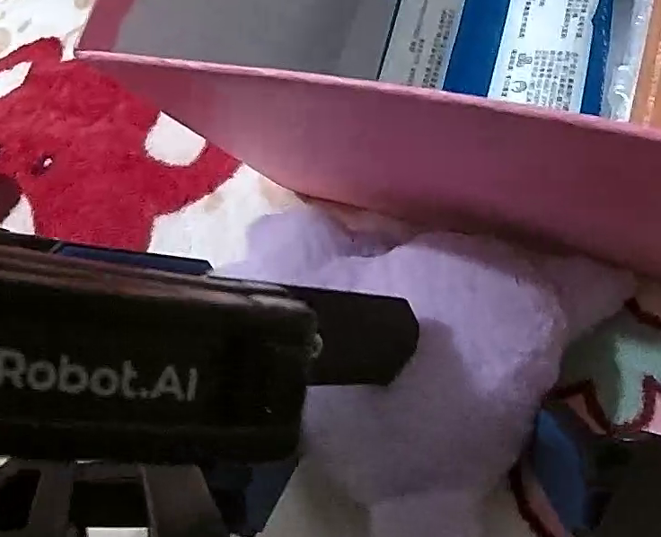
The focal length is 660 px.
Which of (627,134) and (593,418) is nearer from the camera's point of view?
(627,134)

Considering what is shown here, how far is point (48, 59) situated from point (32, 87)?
25mm

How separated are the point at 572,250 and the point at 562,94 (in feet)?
0.165

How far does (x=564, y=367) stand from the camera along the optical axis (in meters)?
0.155

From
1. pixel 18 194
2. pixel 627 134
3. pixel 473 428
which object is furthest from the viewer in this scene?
pixel 18 194

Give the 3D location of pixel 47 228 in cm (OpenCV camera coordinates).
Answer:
(-10.9, -1.5, 24.1)

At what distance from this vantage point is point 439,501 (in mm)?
128

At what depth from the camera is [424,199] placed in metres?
0.160

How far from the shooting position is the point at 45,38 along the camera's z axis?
35.3cm

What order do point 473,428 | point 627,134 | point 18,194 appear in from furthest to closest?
point 18,194 → point 473,428 → point 627,134

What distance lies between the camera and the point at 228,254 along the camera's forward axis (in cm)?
20.9

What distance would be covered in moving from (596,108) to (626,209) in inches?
2.63

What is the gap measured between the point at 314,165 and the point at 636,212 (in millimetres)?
82

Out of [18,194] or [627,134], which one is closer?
[627,134]

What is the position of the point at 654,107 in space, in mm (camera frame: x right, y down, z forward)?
(81, -41, 152)

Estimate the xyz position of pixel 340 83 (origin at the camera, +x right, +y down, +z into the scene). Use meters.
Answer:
(0.001, -0.030, 0.107)

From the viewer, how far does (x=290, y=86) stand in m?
0.116

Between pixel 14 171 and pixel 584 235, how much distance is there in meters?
0.241

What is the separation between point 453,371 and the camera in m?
0.123

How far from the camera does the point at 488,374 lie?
0.122 metres

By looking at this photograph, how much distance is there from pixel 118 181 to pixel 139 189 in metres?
0.013

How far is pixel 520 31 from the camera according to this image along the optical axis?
18.5 centimetres
